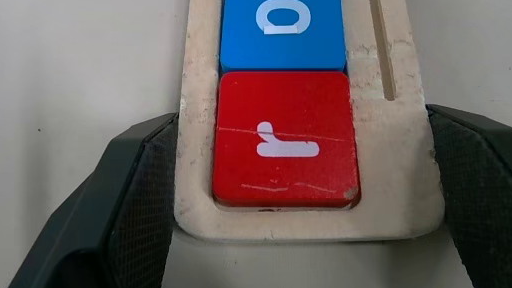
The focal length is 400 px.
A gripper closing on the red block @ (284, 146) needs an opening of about three centimetres.
